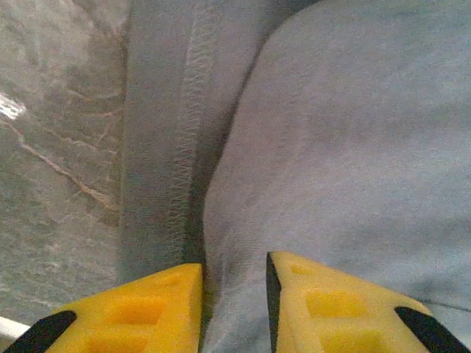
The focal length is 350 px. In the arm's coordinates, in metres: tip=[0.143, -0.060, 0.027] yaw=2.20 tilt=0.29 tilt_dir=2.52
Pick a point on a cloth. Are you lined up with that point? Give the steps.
Cloth: at (367, 163)
Spot straight below the gripper: (218, 232)
Error right in the picture ≈ 0.053 m
Error up in the picture ≈ 0.017 m
Picture right, in the arm's axes = (cos(yaw), sin(yaw)) = (cos(2.20), sin(2.20)) = (-0.589, 0.808)
Picture up, in the arm's axes = (-sin(yaw), cos(yaw)) = (-0.808, -0.589)
Move = error right × picture right + error up × picture up = 0.053 × (-0.589, 0.808) + 0.017 × (-0.808, -0.589) = (-0.045, 0.033) m
New position = tip + move = (0.143, -0.060) + (-0.045, 0.033) = (0.098, -0.027) m
Distance to move = √((-0.045)² + 0.033²) = 0.056 m
Lined up (within 0.02 m)? 0.056 ≥ 0.02, so no
